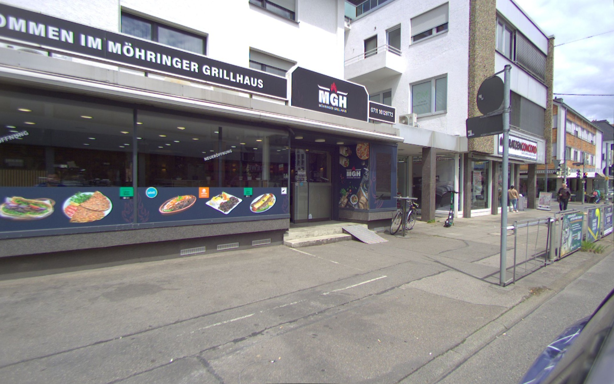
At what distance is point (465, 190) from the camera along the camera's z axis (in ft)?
47.8

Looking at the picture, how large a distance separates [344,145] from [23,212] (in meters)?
7.75

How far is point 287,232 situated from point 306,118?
267 centimetres

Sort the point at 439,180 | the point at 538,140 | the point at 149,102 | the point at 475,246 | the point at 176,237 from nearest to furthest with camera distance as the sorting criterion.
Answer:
the point at 149,102 → the point at 176,237 → the point at 475,246 → the point at 439,180 → the point at 538,140

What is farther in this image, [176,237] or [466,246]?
[466,246]

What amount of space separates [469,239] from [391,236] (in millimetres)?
2102

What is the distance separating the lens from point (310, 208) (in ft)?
32.1

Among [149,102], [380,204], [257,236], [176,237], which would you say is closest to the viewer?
[149,102]

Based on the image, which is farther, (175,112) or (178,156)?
(178,156)

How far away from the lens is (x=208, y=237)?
20.7 ft

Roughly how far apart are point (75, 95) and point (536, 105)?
23.0 meters

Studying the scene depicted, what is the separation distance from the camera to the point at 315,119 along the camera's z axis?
7.78 meters

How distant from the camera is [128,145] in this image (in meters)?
13.0

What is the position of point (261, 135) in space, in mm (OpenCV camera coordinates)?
(-1103, -1372, 8501)

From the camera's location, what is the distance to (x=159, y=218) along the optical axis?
563 centimetres

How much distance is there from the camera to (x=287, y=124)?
7.39 metres

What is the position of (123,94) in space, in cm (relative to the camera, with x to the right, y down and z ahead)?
(-278, -139, 492)

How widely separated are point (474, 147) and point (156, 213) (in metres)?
12.8

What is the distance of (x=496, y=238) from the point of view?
29.3ft

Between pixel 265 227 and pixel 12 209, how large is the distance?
418cm

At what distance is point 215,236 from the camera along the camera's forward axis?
6.42m

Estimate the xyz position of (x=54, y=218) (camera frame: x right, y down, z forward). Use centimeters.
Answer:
(-367, 43, 470)
